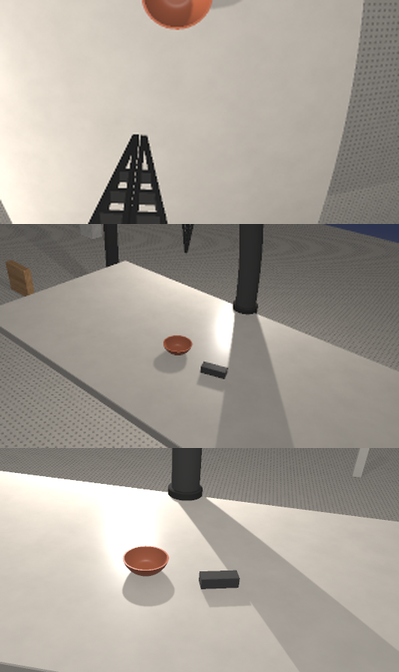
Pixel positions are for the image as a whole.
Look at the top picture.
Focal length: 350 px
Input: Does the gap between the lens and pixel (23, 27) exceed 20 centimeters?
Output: yes
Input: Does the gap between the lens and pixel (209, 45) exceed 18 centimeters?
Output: yes
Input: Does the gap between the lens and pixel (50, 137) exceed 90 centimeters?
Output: no
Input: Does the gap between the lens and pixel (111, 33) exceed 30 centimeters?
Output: yes
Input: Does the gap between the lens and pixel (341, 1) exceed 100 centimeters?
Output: no
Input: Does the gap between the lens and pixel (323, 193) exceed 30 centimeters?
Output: yes
